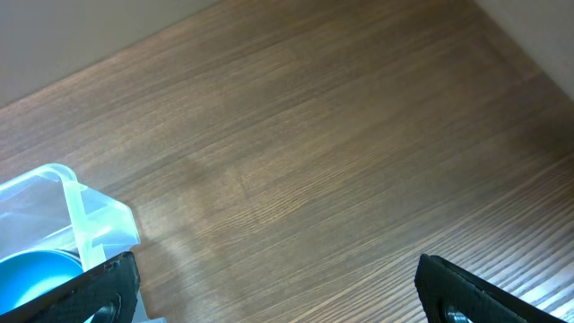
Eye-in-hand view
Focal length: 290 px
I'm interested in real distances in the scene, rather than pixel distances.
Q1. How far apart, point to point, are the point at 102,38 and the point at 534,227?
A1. ~70.3 centimetres

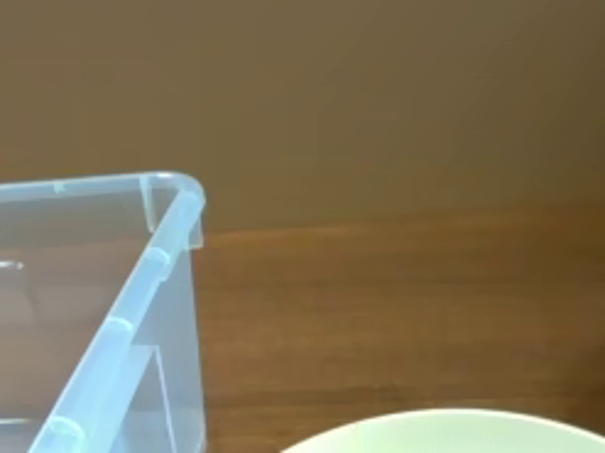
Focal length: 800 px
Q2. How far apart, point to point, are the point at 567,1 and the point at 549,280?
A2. ~19.9 centimetres

